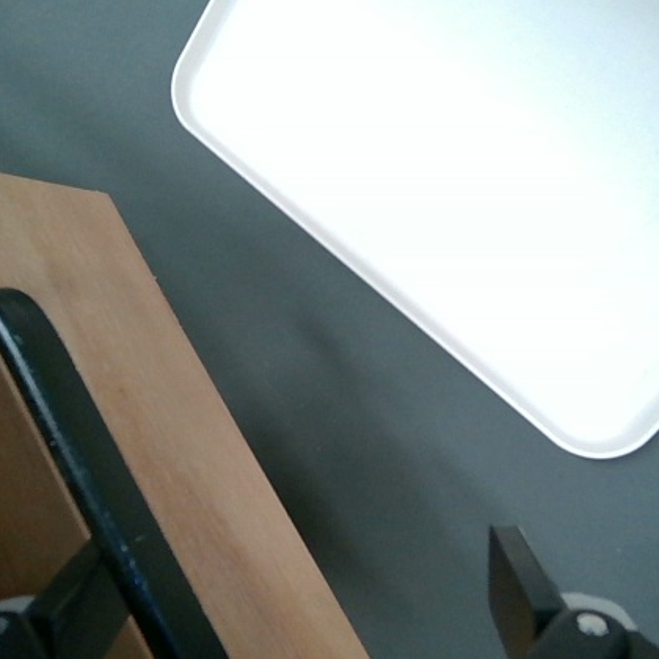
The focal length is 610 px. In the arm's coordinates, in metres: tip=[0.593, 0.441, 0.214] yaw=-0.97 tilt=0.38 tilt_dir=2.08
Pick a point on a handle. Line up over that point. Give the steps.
Handle: at (54, 422)
Where the gripper would land: (471, 379)
Gap right in the picture ≈ -0.041 m
Gap up in the picture ≈ 0.036 m (measured in the arm's xy plane; from this camera angle, the point appears below the landing spot)
Picture right, in the arm's axes = (cos(yaw), sin(yaw)) = (cos(-0.97), sin(-0.97)) = (0.565, -0.825)
Picture up, in the arm's axes = (-sin(yaw), cos(yaw)) = (0.825, 0.565)
Move = gap right · picture right + gap up · picture up = -0.041 · (0.565, -0.825) + 0.036 · (0.825, 0.565) = (0.007, 0.054) m
Target = tip + move = (0.593, 0.441) + (0.007, 0.054) = (0.600, 0.495) m
Distance to move = √(0.007² + 0.054²) = 0.054 m
Already lined up (within 0.02 m)? 0.054 ≥ 0.02, so no
